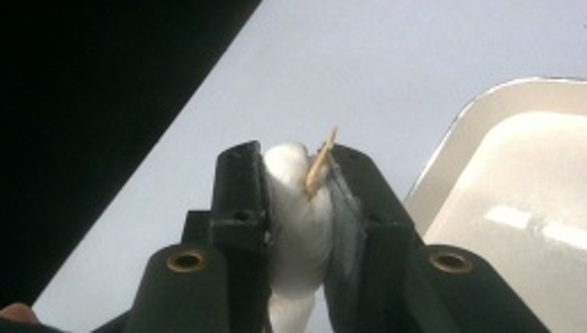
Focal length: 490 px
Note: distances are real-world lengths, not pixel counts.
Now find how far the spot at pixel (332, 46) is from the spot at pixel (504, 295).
365 mm

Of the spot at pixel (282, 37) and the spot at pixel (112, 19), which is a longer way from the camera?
the spot at pixel (112, 19)

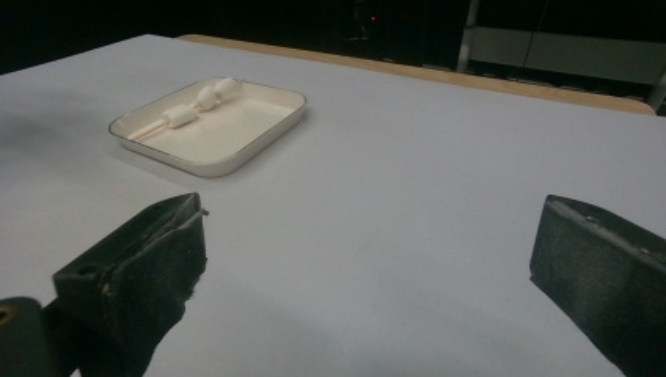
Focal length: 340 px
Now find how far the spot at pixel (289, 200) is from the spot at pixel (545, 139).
240 mm

